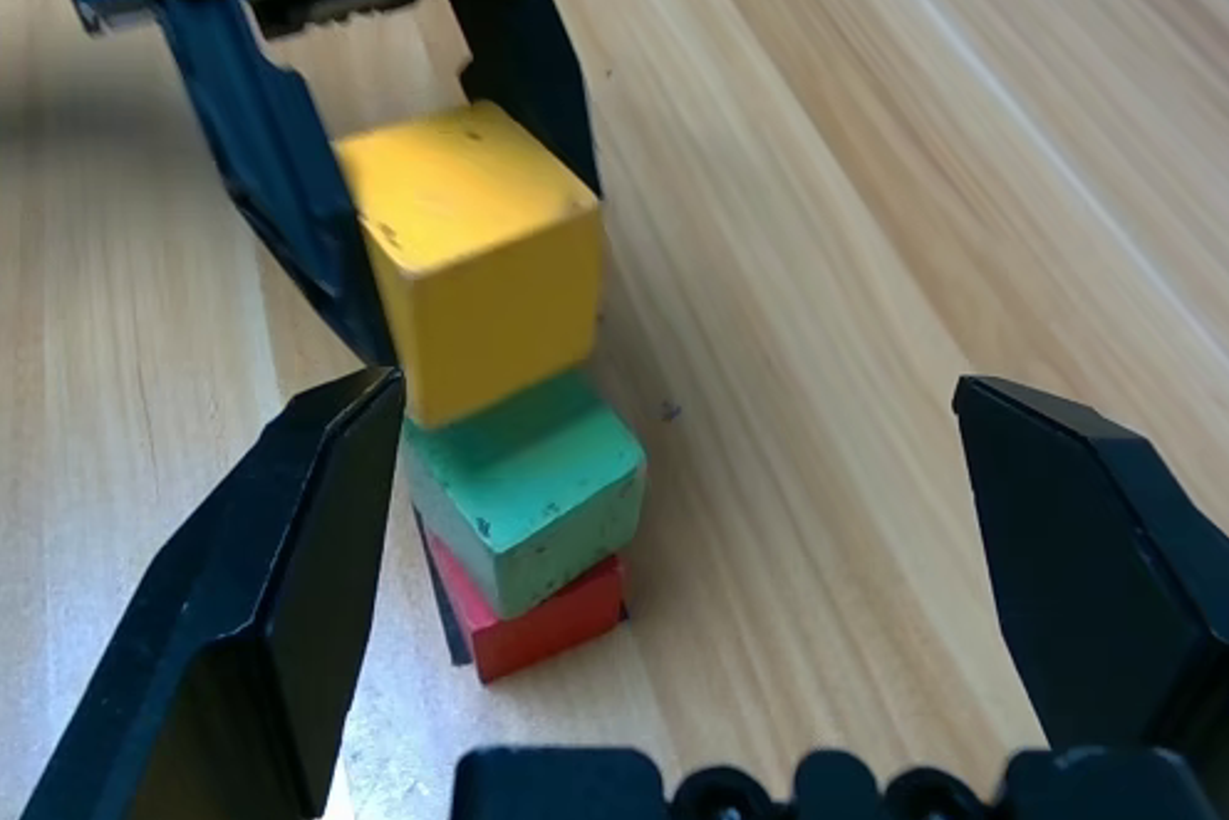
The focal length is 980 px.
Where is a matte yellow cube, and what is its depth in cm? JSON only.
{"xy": [481, 229], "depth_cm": 17.5}
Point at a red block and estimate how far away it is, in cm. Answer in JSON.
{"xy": [581, 613], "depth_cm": 25.1}
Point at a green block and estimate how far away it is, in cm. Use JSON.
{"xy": [531, 484], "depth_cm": 21.3}
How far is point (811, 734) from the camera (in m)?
0.250
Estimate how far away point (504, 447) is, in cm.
21.8
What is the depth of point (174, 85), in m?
0.393
